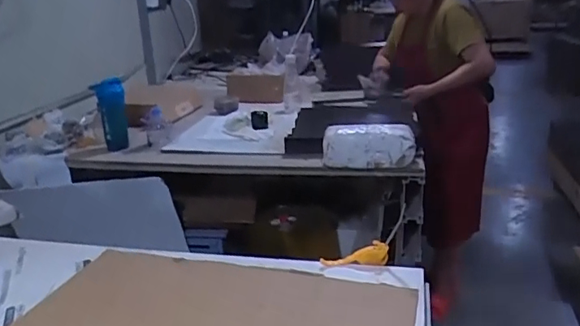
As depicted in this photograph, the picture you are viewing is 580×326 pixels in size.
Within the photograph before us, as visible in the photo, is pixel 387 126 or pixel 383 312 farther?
pixel 387 126

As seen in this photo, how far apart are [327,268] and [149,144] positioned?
3.319 ft

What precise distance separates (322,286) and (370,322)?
0.113 m

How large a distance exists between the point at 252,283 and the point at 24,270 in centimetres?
47.3

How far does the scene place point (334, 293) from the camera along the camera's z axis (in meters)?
0.938

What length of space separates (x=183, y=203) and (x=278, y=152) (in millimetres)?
494

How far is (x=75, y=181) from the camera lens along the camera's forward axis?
1.691m

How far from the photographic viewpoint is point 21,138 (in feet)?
5.866

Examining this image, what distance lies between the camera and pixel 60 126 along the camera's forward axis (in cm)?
195.7

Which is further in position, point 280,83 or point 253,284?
point 280,83

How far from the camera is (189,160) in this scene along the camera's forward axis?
5.613 feet

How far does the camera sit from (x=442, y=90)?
2.026 metres

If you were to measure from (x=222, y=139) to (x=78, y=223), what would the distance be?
56.0 centimetres

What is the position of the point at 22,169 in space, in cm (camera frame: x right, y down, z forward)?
(-86.0, 2.0, 167.8)

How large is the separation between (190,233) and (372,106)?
1.057 meters

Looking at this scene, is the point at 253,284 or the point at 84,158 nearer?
the point at 253,284

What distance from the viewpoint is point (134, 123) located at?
74.33 inches

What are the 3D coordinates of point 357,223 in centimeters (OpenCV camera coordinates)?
(26.1, 23.5, 203.1)

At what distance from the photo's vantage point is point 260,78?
7.888 feet

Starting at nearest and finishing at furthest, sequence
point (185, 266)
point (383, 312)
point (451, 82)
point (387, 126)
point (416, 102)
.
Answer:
point (383, 312)
point (185, 266)
point (387, 126)
point (451, 82)
point (416, 102)

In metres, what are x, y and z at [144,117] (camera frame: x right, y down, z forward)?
(-0.528, -0.163, 1.890)

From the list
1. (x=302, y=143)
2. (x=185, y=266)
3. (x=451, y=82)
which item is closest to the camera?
(x=185, y=266)

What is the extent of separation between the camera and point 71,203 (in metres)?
1.713
